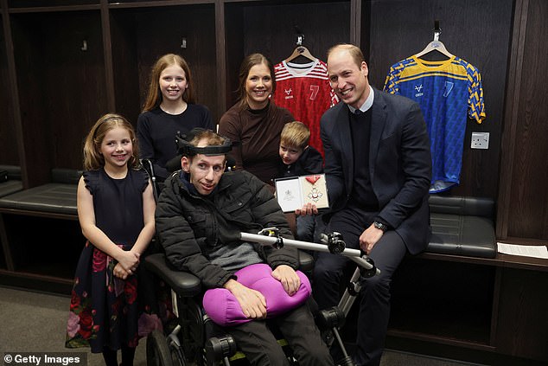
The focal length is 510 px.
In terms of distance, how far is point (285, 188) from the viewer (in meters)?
2.38

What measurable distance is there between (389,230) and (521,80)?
1063 millimetres

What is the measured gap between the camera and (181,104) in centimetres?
278

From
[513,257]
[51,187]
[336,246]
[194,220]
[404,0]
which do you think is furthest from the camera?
[51,187]

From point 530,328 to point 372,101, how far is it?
133cm

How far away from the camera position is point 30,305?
127 inches

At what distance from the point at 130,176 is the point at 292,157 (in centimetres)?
82

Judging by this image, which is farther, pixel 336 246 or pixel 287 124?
pixel 287 124

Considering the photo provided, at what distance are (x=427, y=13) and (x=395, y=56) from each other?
0.98 ft

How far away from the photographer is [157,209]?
199cm

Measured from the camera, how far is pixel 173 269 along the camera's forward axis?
1.88 metres

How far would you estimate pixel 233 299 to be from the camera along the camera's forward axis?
5.69 ft

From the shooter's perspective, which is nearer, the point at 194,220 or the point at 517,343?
the point at 194,220

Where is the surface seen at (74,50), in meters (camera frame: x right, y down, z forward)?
(-1.47, -0.98, 3.80)

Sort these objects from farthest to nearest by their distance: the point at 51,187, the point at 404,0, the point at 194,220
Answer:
the point at 51,187, the point at 404,0, the point at 194,220

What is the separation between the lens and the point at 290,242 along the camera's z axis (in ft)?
5.34

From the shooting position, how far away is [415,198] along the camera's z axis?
89.8 inches

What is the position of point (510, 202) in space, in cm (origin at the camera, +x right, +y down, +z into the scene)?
(126, 10, 274)

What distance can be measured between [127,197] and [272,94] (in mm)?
987

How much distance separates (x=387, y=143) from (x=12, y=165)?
10.2ft

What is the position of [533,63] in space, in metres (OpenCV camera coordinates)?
(1.32, -0.60, 2.61)

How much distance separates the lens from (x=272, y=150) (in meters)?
2.74

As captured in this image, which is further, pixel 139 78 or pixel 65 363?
pixel 139 78
